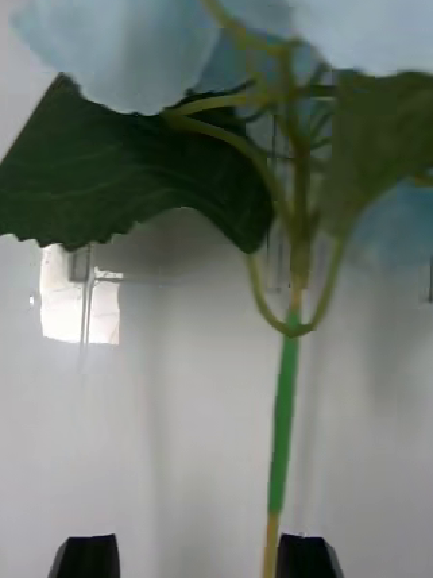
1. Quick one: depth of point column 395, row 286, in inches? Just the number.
6.5
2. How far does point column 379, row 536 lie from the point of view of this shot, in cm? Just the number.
15.9
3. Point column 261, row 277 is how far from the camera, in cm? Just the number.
16.5
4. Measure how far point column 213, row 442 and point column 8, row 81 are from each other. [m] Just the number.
0.134
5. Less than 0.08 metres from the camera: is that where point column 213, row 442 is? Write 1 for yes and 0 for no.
0
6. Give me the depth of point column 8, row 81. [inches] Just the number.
6.7
